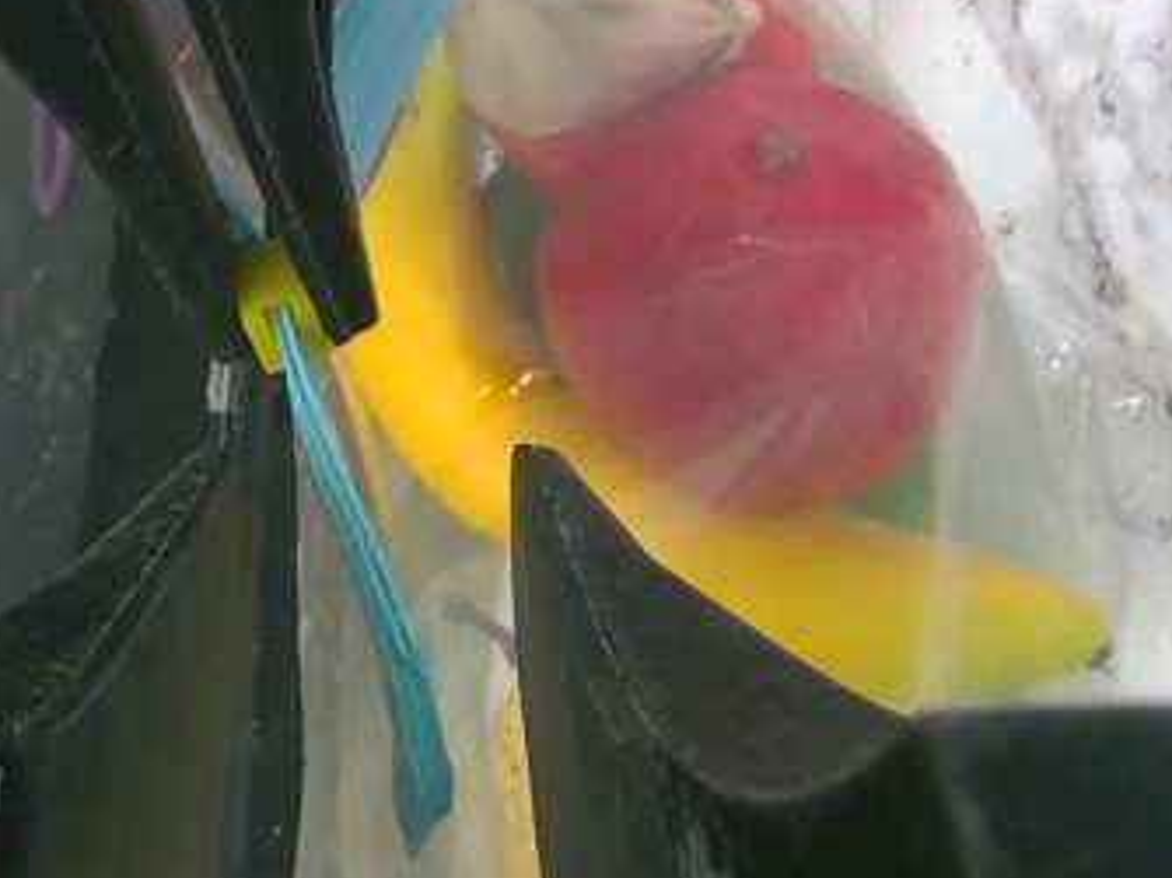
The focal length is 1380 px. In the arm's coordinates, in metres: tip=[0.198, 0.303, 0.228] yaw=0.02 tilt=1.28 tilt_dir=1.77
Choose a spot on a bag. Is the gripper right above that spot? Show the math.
Bag: pixel (680, 257)
Where the gripper would land: (372, 479)
Error right in the picture ~ 0.014 m
Error up in the picture ~ 0.045 m
Picture right, in the arm's axes = (cos(yaw), sin(yaw)) = (cos(0.02), sin(0.02)) = (1.000, 0.020)
Picture up, in the arm's axes = (-sin(yaw), cos(yaw)) = (-0.020, 1.000)
Move = error right * picture right + error up * picture up = 0.014 * (1.000, 0.020) + 0.045 * (-0.020, 1.000) = (0.013, 0.045) m
New position = tip + move = (0.198, 0.303) + (0.013, 0.045) = (0.211, 0.348) m
Distance to move = sqrt(0.013**2 + 0.045**2) = 0.047 m
Lined up (within 0.02 m)? 0.047 >= 0.02, so no
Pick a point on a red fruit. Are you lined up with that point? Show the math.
Red fruit: pixel (757, 257)
Where the gripper would land: (372, 479)
Error right in the picture ~ 0.025 m
Error up in the picture ~ 0.043 m
Picture right, in the arm's axes = (cos(yaw), sin(yaw)) = (cos(0.02), sin(0.02)) = (1.000, 0.020)
Picture up, in the arm's axes = (-sin(yaw), cos(yaw)) = (-0.020, 1.000)
Move = error right * picture right + error up * picture up = 0.025 * (1.000, 0.020) + 0.043 * (-0.020, 1.000) = (0.024, 0.043) m
New position = tip + move = (0.198, 0.303) + (0.024, 0.043) = (0.222, 0.346) m
Distance to move = sqrt(0.024**2 + 0.043**2) = 0.049 m
Lined up (within 0.02 m)? 0.049 >= 0.02, so no
